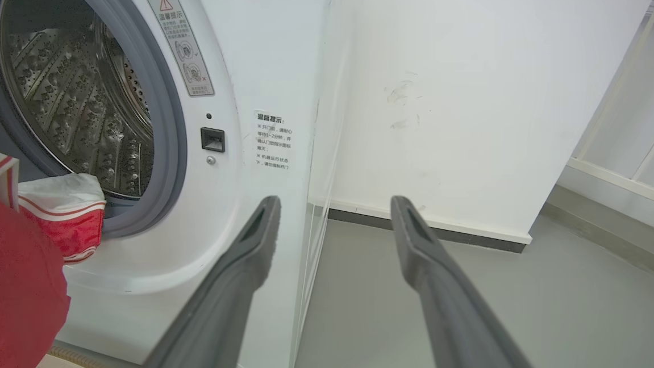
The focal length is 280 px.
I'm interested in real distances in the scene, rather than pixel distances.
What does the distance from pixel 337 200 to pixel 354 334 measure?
45.2cm

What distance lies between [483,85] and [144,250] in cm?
84.4

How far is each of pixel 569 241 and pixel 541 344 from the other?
595mm

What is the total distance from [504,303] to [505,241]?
0.26m

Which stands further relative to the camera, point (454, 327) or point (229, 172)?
point (229, 172)

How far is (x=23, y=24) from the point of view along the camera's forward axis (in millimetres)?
405

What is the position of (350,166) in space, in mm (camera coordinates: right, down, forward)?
(77, -57, 919)

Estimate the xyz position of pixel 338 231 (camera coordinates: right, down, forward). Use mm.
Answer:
(41, 164, 958)

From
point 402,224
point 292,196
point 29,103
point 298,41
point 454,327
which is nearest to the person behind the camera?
point 454,327

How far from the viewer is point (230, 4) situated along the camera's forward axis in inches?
7.93

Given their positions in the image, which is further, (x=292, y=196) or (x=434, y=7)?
(x=434, y=7)

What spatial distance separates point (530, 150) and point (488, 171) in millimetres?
124

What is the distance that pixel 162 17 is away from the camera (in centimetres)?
23.1

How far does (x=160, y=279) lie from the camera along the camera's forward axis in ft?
1.23

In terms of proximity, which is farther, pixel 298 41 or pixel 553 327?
pixel 553 327

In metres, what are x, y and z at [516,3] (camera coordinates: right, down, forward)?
(0.456, -0.437, 0.655)

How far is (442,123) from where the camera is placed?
2.654 feet

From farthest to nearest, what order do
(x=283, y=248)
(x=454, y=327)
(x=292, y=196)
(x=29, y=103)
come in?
(x=29, y=103), (x=283, y=248), (x=292, y=196), (x=454, y=327)

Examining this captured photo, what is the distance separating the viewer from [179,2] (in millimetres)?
223

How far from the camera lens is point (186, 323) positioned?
0.205 feet

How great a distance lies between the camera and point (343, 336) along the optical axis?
623 millimetres

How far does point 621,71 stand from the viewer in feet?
3.36

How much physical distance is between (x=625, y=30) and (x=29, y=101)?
4.072 ft
